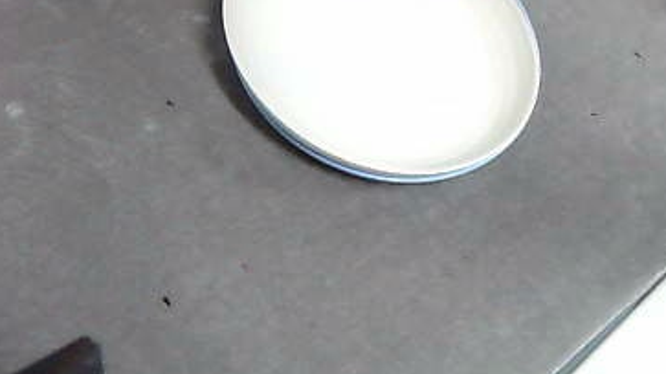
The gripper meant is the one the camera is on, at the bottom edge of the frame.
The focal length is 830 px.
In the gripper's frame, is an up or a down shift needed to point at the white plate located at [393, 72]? down
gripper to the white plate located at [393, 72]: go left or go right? left
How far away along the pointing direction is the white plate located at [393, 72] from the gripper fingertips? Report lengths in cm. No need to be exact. about 41 cm
